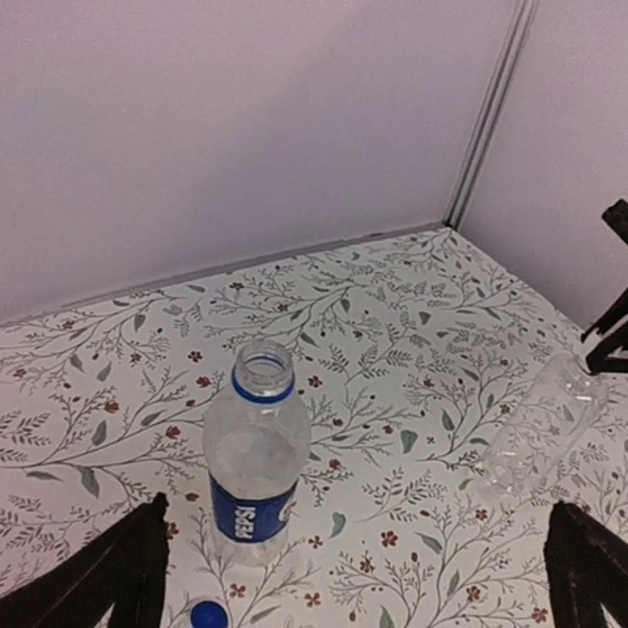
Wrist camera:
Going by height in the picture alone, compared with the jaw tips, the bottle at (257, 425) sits higher.
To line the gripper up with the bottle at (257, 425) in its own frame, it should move 5 cm left and 5 cm down.
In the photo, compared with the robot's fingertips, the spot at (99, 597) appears lower.
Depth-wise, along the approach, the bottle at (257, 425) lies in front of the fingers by 10 cm.
